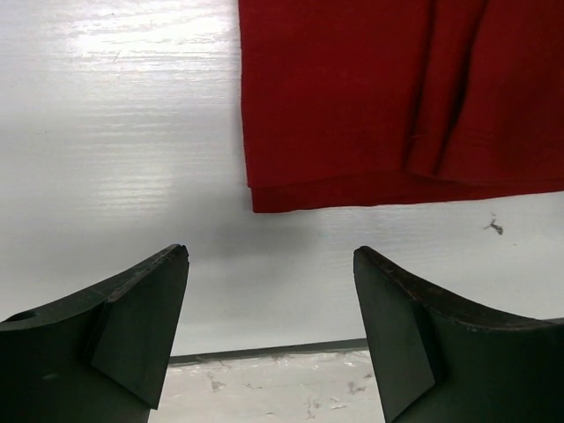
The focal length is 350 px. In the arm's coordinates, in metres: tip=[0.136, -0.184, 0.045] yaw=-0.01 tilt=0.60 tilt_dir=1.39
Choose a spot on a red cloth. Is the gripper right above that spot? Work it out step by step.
Red cloth: at (368, 99)
Going straight down, the gripper lands at: (265, 224)
Gap right in the picture ≈ 0.050 m
Gap up in the picture ≈ 0.065 m
Picture right, in the arm's axes = (cos(yaw), sin(yaw)) = (cos(-0.01), sin(-0.01)) = (1.000, -0.010)
Picture up, in the arm's axes = (-sin(yaw), cos(yaw)) = (0.010, 1.000)
Move = gap right · picture right + gap up · picture up = 0.050 · (1.000, -0.010) + 0.065 · (0.010, 1.000) = (0.051, 0.065) m
New position = tip + move = (0.136, -0.184) + (0.051, 0.065) = (0.187, -0.119) m
Length of the move = √(0.051² + 0.065²) = 0.083 m
Lined up (within 0.02 m)? 0.083 ≥ 0.02, so no
